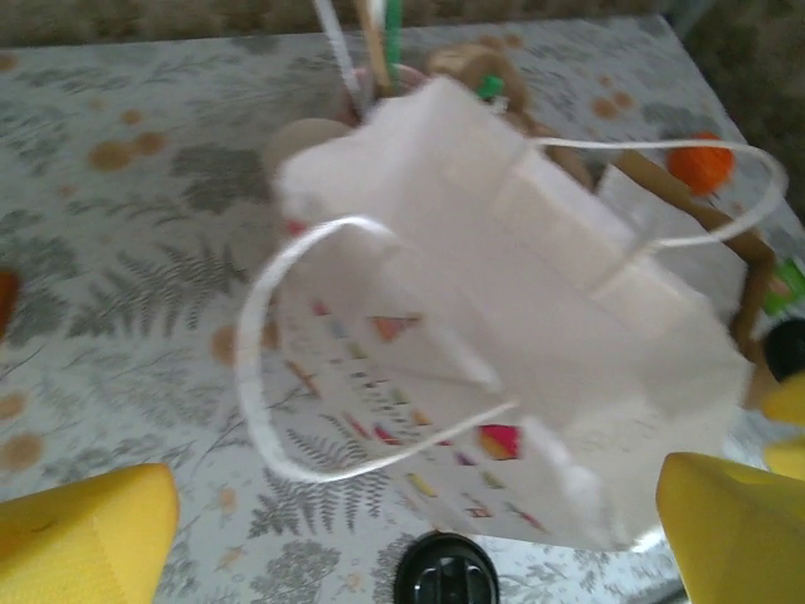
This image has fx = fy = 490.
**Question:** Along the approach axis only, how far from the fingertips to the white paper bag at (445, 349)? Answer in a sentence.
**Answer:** In the gripper's forward direction, the gap from the tips to the white paper bag at (445, 349) measures 105 mm.

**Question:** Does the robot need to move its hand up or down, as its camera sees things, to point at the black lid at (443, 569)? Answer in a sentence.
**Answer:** To line up on the black lid at (443, 569), the camera view shows the gripper should go down.

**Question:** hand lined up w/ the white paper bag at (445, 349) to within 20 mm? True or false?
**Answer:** False

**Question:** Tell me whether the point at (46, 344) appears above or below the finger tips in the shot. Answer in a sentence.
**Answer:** The point at (46, 344) appears above the finger tips in the shot.

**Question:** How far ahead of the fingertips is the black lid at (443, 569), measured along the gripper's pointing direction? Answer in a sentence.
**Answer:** The gripper's remaining advance to be level with the black lid at (443, 569) is 194 mm.

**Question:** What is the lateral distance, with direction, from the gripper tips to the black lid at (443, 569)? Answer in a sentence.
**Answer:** In the left-right direction, the black lid at (443, 569) is displaced from the claw by 27 mm to the right.

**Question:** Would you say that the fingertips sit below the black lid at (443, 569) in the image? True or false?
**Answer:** False.

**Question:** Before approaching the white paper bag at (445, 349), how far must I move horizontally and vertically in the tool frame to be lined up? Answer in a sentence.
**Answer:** The in-plane displacement from the gripper axis to the white paper bag at (445, 349) amounts to 14 mm to the right and 34 mm down.

